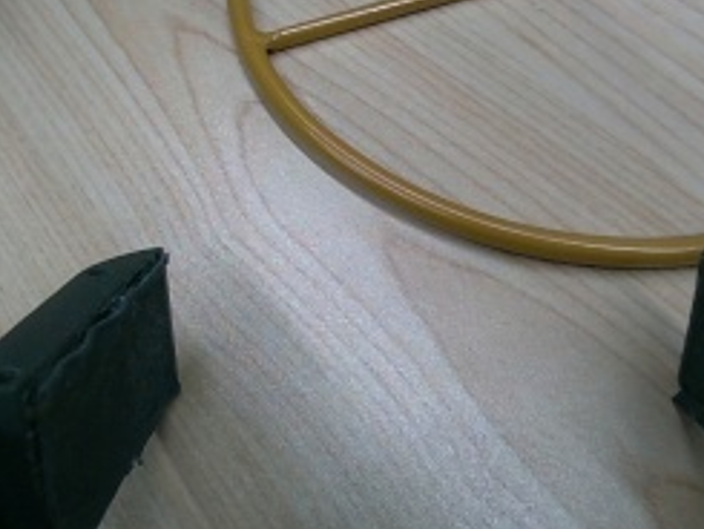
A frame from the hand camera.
> Along the viewing direction, how far away is the spot at pixel (x=337, y=518)?
11.9cm.
> Along the viewing direction, how far away is the spot at pixel (x=544, y=455)?
12.2cm.
> Along the viewing direction, how far away is the spot at pixel (x=47, y=35)?
17.5cm.
> Along the viewing direction, how far away is the spot at pixel (x=346, y=64)?
16.7cm.
